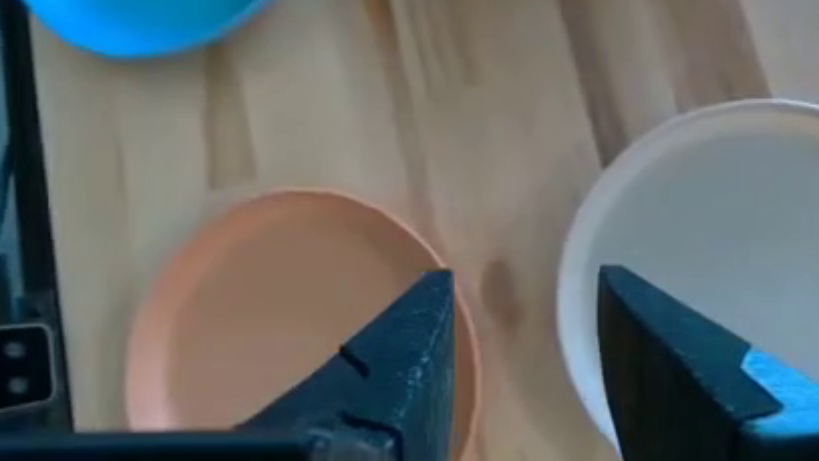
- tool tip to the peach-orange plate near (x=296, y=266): 26 cm
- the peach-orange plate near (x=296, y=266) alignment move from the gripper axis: 10 cm left; 11 cm down
